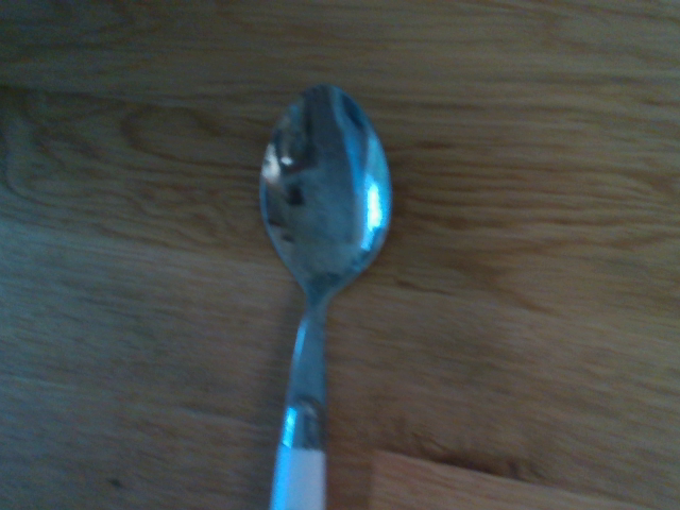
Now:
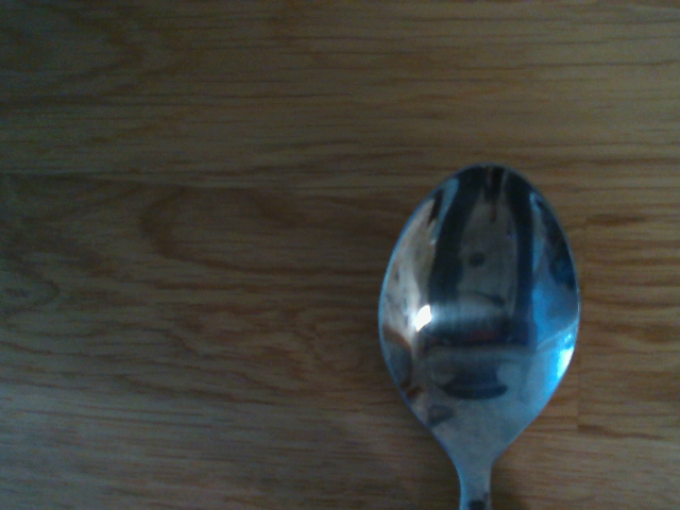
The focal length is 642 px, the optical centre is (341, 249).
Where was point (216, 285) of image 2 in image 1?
[165, 170]
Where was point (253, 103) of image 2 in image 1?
[203, 54]
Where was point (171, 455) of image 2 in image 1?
[124, 277]
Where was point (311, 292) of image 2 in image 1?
[227, 180]
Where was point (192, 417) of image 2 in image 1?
[140, 254]
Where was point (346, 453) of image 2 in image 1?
[237, 284]
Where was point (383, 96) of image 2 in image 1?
[289, 54]
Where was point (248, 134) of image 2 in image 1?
[197, 74]
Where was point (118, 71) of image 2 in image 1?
[118, 28]
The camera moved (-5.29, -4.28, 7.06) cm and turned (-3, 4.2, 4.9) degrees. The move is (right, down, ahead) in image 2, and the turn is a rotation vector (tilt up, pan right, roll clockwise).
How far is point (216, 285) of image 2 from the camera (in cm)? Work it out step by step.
In image 1: (165, 170)
Lens distortion: small
Without the rotation = (165, 170) rotated by (3, -4.2, -4.9) degrees = (104, 151)
Disparity in y = 151 − 285 = -134 px
Pixels from centre = 151 − 249 = -98 px
Depth = (focal length × move down − pixels from centre × move ahead) ÷ disparity = (642 × (-4.28) − (-98) × 7.06) ÷ (-134) = (-2747.76 − (-691.88)) ÷ (-134) = -2055.88 ÷ (-134) = 15.3 cm
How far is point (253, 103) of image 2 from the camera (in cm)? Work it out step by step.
In image 1: (203, 54)
Lens distortion: small
Without the rotation = (203, 54) rotated by (3, -4.2, -4.9) degrees = (132, 27)
Disparity in x = 132 − 253 = -121 px
Pixels from centre = 132 − 341 = -209 px
Depth = (focal length × move right − pixels from centre × move ahead) ÷ disparity = (642 × (-5.29) − (-209) × 7.06) ÷ (-121) = (-3396.18 − (-1475.54)) ÷ (-121) = -1920.64 ÷ (-121) = 15.9 cm
